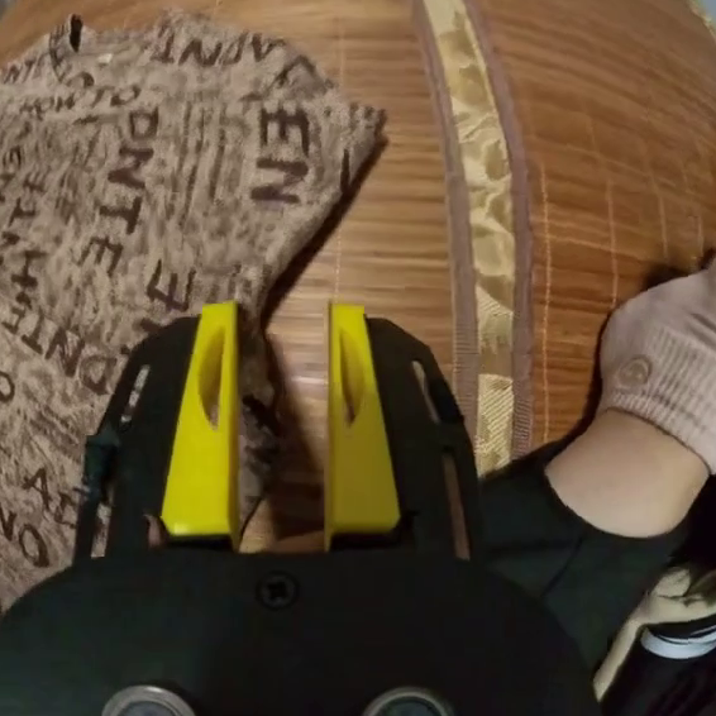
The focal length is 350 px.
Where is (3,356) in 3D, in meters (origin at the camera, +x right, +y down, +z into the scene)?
(-0.288, 0.006, 0.197)

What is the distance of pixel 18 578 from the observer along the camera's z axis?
18.1cm

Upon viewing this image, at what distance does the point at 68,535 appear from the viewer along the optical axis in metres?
0.190

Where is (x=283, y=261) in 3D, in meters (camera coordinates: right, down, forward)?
(-0.044, -0.058, 0.206)

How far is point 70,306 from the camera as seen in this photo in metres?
0.204

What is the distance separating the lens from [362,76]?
232 millimetres

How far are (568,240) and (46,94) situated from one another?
0.535 meters

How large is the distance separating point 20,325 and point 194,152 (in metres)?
0.201

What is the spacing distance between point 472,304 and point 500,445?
0.296ft

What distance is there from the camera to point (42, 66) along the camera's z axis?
0.217 meters

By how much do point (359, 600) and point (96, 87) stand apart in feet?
1.410

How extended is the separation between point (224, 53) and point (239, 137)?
11.6 cm

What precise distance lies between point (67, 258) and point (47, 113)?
20.5 cm

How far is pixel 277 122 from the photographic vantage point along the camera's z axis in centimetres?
20.6

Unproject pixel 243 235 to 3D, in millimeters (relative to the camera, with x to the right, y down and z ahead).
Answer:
(-70, -76, 205)

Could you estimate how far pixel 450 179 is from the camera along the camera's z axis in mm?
226

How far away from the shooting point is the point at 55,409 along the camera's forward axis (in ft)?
0.648

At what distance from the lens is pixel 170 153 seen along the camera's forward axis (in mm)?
215
